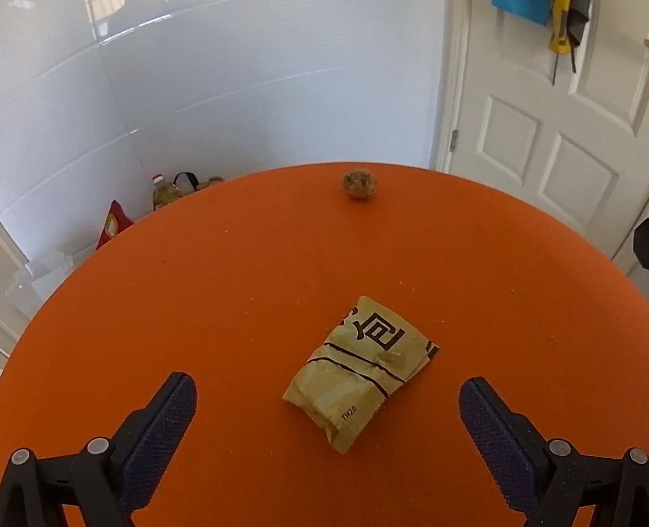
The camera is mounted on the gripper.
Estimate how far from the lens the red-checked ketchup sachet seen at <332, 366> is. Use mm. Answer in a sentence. The camera can't see the red-checked ketchup sachet from here.
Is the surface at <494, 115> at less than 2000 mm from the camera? yes
